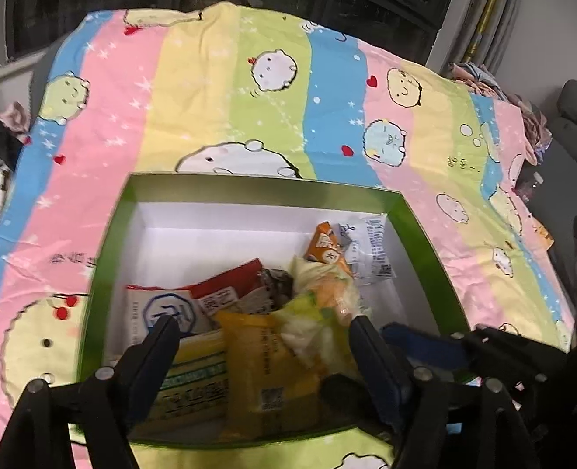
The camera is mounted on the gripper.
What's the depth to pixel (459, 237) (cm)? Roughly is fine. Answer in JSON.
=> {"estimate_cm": 37}
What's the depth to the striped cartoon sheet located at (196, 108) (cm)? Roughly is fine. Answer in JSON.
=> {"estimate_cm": 34}
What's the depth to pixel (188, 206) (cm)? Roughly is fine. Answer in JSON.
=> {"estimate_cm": 23}
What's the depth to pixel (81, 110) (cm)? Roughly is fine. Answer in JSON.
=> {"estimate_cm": 27}
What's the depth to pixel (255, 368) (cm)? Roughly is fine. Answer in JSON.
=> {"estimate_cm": 14}
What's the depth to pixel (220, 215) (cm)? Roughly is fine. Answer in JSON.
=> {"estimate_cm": 25}
